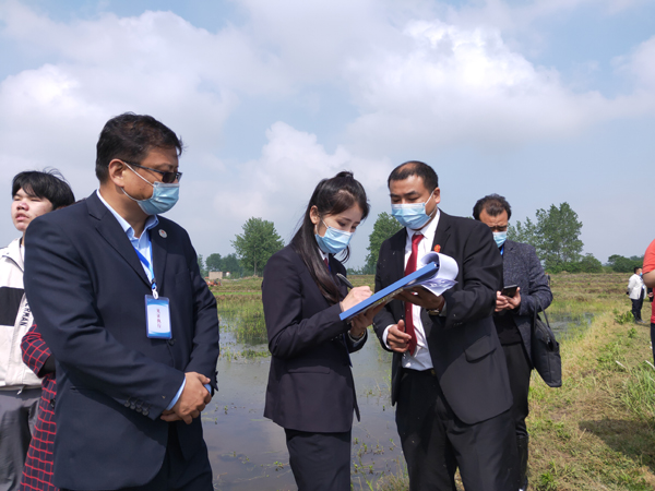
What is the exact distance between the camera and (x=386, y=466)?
4363mm

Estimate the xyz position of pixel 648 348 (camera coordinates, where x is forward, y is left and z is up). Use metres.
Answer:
(7.86, -5.72, -1.84)

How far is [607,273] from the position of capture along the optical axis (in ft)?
160

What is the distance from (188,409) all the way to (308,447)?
0.62 meters

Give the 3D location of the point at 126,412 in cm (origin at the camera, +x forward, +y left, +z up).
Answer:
(156, 71, -59)

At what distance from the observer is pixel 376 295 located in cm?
181

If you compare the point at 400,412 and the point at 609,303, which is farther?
the point at 609,303

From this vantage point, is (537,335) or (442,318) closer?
(442,318)

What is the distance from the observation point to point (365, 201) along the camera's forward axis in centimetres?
231

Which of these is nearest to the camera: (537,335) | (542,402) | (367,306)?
(367,306)

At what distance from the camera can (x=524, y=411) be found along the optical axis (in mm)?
3213

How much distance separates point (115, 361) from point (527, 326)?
9.40 ft

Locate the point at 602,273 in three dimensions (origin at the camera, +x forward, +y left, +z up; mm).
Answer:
(48375, -30080, -3050)

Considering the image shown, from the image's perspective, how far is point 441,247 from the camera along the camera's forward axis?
2.43 m

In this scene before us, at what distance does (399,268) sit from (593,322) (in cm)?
1355

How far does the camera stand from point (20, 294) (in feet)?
8.15

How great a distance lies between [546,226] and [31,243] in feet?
247

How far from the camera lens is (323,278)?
2.17 m

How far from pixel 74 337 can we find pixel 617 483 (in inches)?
147

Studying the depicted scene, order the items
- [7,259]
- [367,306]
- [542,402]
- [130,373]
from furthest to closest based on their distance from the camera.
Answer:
[542,402] → [7,259] → [367,306] → [130,373]

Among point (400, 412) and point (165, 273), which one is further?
point (400, 412)

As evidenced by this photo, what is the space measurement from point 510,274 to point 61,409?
305cm

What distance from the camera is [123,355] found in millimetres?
1493
